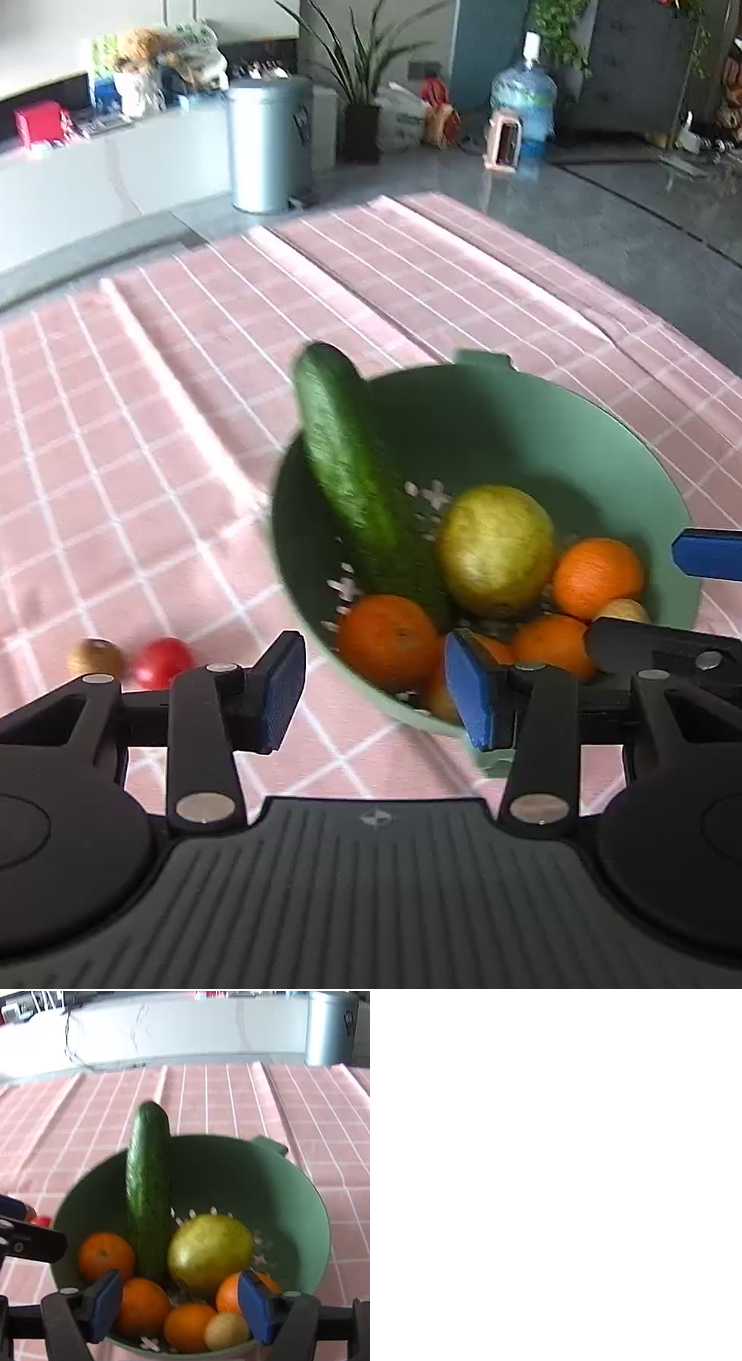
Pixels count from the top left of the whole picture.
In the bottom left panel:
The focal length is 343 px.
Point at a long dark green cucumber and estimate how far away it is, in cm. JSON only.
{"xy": [147, 1198], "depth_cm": 26.0}
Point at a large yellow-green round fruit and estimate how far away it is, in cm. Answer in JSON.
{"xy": [209, 1251], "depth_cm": 23.4}
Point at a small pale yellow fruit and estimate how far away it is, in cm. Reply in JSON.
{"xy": [226, 1330], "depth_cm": 18.9}
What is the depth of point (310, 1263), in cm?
22.1
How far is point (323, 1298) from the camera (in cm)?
25.8
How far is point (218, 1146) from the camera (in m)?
0.292
